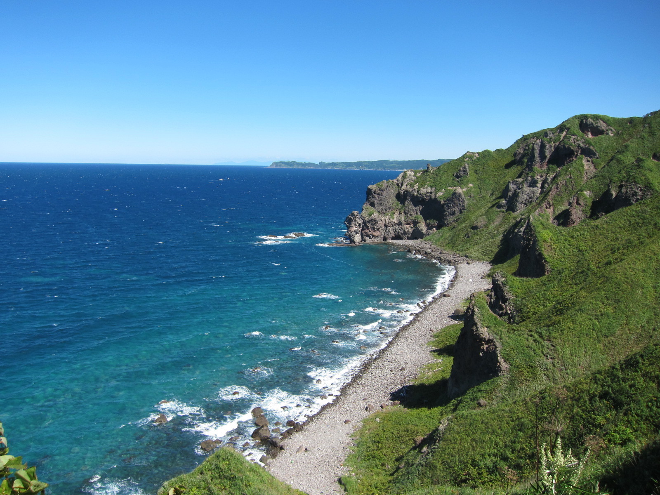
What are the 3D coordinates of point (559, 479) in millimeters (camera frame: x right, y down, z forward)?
(6055, 6099, 11141)

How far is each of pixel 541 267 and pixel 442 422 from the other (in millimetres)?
35423

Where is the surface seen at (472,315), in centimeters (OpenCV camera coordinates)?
(1461, 694, 4325)

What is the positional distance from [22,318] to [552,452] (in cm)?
7342

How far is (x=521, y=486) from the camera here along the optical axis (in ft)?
70.2

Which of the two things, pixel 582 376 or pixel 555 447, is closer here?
pixel 555 447

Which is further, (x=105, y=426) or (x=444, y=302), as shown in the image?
(x=444, y=302)

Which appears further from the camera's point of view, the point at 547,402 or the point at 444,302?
the point at 444,302

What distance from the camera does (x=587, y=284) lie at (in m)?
46.7

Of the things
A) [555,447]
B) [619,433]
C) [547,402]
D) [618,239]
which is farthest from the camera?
[618,239]

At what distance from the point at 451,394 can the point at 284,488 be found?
2112cm

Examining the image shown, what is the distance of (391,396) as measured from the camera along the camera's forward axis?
48719 mm

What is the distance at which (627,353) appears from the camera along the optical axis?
3688 centimetres

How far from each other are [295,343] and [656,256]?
45.2 meters

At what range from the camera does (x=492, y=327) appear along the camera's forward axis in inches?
1638

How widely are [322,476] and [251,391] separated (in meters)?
16.2

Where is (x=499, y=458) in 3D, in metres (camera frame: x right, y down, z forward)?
(10.84, 13.48, 27.09)

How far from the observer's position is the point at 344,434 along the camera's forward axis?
42.2m

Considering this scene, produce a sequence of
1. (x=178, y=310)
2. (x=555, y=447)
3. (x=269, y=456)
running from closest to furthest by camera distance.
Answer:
(x=555, y=447)
(x=269, y=456)
(x=178, y=310)

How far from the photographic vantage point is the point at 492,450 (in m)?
27.7

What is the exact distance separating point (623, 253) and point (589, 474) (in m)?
43.5

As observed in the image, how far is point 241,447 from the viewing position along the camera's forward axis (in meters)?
40.9

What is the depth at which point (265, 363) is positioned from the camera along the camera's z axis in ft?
183
